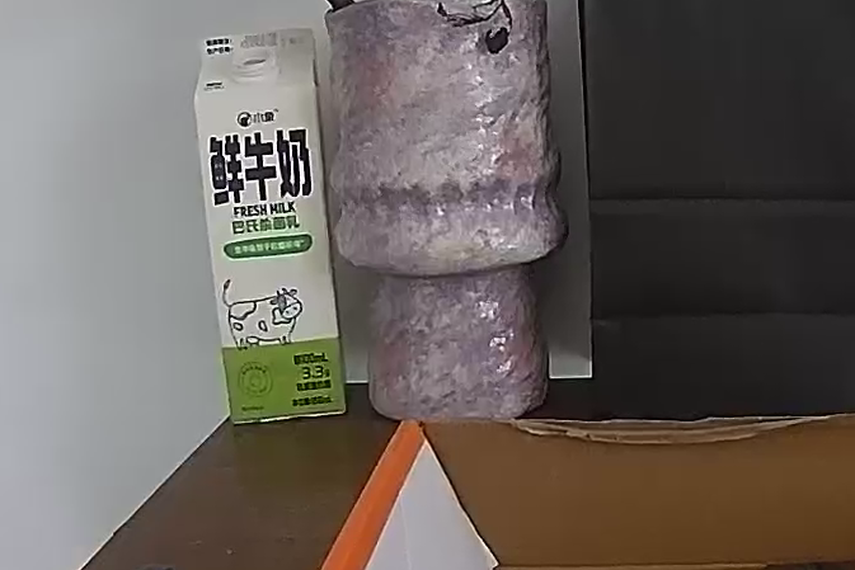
Operator: the milk carton how wide
[1] 3.9 cm
[2] 12.7 cm
[3] 2.1 cm
[4] 7.0 cm
Robot: [4] 7.0 cm
Operator: From the camera, how far is the black paper bag?
[1] 86.9 cm
[2] 46.6 cm
[3] 162.1 cm
Robot: [2] 46.6 cm
Operator: What size is the milk carton along its longest edge?
[1] 44.4 cm
[2] 23.1 cm
Robot: [2] 23.1 cm
Operator: How far apart, point to point, are the cardboard box seen at (489, 547) and the milk carton seen at (257, 89)?
[1] 14.6 cm
[2] 21.1 cm
[3] 43.8 cm
[4] 30.4 cm
Robot: [4] 30.4 cm
